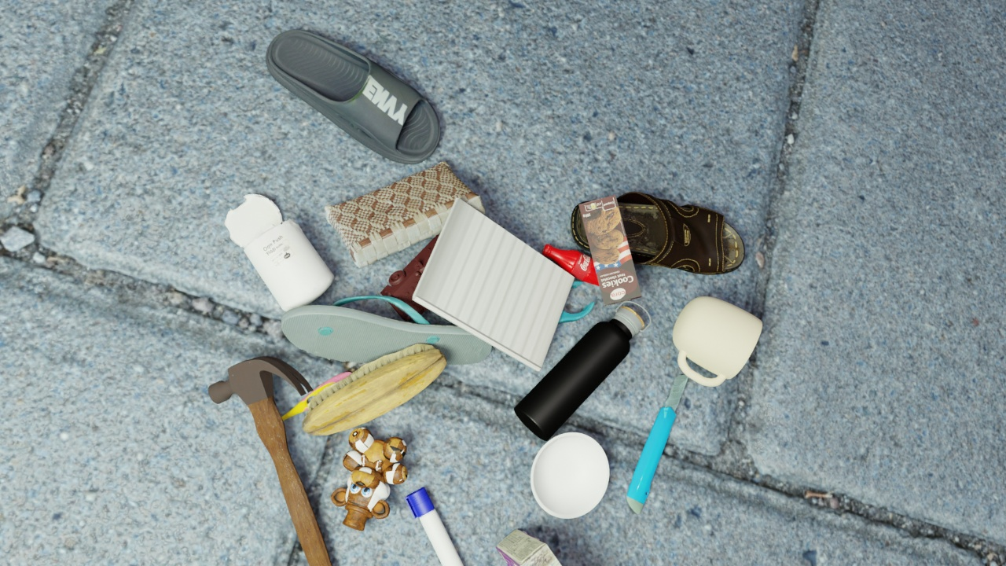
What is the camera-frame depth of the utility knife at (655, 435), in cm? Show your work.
Opposite edges: (681, 373), (633, 512)
True size across the line of sight ≈ 20.4 cm
Size in pixels = sqrt((681 - 633)^2 + (512 - 373)^2) = 147 px
Focal length ≈ 720 px
Depth = focal length * true size / size in pixels = 720 * 20.4 / 147 = 99.9 cm
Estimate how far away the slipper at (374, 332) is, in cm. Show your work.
Opposite edges: (289, 341), (488, 343)
True size across the line of sight ≈ 25.5 cm
Size in pixels = sqrt((488 - 289)^2 + (343 - 341)^2) = 199 px
Depth = focal length * true size / size in pixels = 720 * 25.5 / 199 = 92.3 cm
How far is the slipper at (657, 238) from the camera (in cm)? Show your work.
Opposite edges: (571, 213), (744, 255)
True size across the line of sight ≈ 25.5 cm
Size in pixels = sqrt((744 - 571)^2 + (255 - 213)^2) = 178 px
Depth = focal length * true size / size in pixels = 720 * 25.5 / 178 = 103.1 cm
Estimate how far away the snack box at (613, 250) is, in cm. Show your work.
Opposite edges: (596, 199), (623, 301)
True size across the line of sight ≈ 14.3 cm
Size in pixels = sqrt((623 - 596)^2 + (301 - 199)^2) = 106 px
Depth = focal length * true size / size in pixels = 720 * 14.3 / 106 = 97.1 cm
